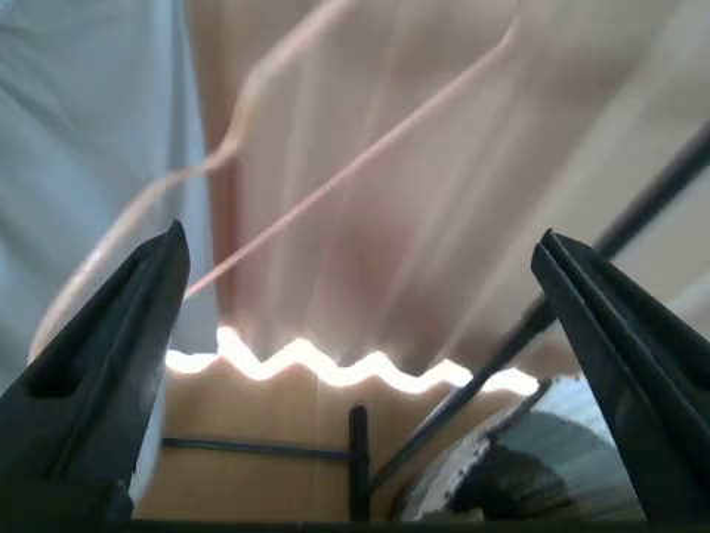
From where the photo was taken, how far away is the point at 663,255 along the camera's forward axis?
2.618 feet

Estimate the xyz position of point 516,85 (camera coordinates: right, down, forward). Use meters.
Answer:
(0.190, -0.214, 0.573)

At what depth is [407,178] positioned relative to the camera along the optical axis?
683mm

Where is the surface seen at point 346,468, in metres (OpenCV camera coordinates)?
(-0.018, 0.432, 1.018)

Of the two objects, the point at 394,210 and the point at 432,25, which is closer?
the point at 432,25

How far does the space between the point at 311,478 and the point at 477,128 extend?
30.18 inches

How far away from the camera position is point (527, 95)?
1.922 feet

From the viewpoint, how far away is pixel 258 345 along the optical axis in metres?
1.058

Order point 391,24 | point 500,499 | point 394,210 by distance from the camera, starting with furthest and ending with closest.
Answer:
1. point 500,499
2. point 394,210
3. point 391,24

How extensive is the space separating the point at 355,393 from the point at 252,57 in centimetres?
80.7

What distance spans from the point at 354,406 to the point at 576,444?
1.494ft

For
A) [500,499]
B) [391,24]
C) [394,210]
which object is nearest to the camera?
[391,24]

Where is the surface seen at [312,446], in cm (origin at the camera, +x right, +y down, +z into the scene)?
(-9.2, 38.9, 102.6)

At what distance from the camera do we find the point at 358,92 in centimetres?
56.1

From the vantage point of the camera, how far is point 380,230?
0.770 meters

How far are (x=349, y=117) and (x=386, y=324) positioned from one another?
0.530m

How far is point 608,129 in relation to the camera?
651mm

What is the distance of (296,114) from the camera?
0.574m

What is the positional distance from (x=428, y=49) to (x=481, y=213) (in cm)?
30.4

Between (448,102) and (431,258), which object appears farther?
(431,258)

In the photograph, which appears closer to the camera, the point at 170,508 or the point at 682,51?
the point at 682,51

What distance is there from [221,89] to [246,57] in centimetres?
5.0

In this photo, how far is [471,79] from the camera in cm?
56.1
